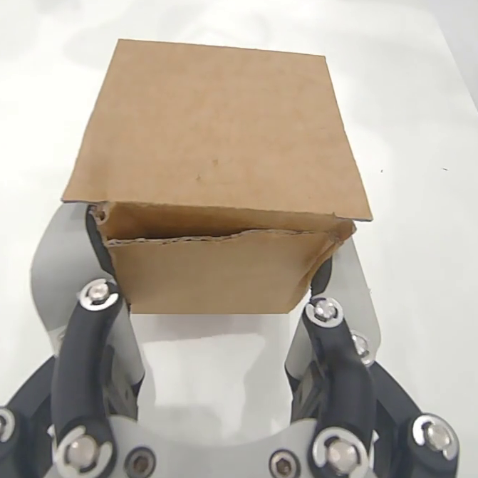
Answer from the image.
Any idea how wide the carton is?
3.2 inches

